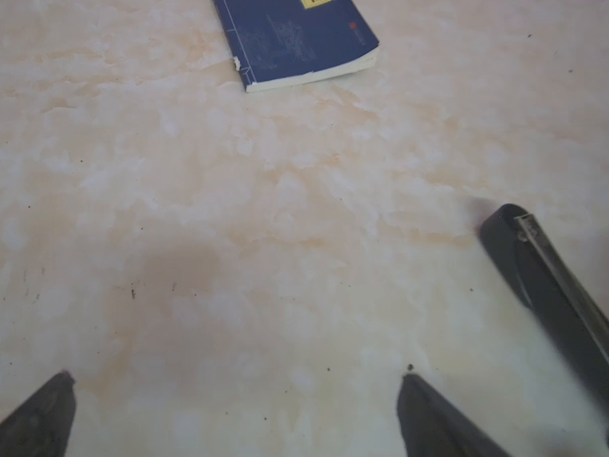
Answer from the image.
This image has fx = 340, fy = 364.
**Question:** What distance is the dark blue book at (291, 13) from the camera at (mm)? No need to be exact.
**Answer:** 331

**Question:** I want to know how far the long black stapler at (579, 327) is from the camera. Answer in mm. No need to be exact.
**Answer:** 254

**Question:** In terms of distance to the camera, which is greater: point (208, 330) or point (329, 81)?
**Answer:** point (329, 81)

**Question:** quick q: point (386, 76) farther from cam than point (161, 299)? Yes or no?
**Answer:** Yes.

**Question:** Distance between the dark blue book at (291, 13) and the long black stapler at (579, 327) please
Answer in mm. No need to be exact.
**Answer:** 322

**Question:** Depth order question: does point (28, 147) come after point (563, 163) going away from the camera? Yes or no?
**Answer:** No.

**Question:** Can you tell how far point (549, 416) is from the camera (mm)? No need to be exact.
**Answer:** 254

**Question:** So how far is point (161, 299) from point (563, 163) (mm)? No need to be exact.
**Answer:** 360

